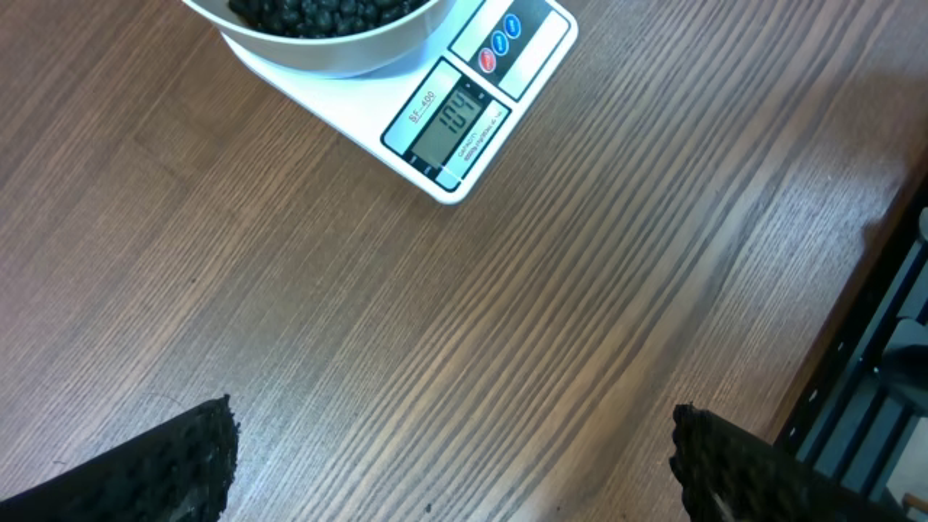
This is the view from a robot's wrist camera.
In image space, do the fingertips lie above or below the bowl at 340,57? below
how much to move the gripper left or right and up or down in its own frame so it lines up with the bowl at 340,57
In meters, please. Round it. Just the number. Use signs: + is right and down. (-0.06, -0.06)
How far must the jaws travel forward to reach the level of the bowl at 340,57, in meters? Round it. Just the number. 0.17
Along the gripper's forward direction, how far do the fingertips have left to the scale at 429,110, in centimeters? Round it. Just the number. 23
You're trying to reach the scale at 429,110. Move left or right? left
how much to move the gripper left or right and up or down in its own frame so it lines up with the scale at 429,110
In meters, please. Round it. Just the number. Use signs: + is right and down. (-0.02, -0.03)
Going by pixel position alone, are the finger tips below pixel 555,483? no
